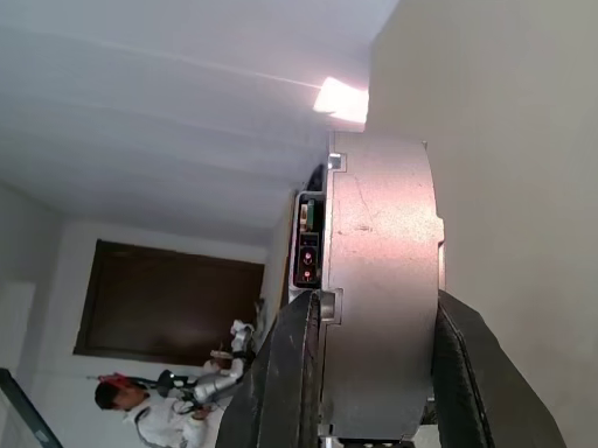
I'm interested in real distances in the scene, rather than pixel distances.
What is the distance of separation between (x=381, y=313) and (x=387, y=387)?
0.016m

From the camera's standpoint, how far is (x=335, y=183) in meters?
0.101

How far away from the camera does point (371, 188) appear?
0.100 m

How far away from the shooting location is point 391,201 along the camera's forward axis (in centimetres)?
9.9

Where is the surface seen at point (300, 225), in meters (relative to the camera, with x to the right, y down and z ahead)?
(0.000, 0.000, 0.107)

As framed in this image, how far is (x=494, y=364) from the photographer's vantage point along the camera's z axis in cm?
7.3

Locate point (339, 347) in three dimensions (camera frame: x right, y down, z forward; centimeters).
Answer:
(0.8, 2.4, 9.0)

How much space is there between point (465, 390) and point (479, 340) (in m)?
0.010

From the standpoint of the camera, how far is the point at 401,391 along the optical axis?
0.092 m

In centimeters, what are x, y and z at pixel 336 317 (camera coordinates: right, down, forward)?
(0.7, 1.8, 8.9)

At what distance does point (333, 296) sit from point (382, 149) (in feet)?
0.122

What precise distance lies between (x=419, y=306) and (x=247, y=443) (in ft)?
0.142

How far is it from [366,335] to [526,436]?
0.034m

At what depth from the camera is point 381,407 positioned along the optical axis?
95mm

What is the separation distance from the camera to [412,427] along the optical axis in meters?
0.097

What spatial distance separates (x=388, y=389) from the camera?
0.093 m

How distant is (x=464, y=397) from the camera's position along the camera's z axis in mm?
72
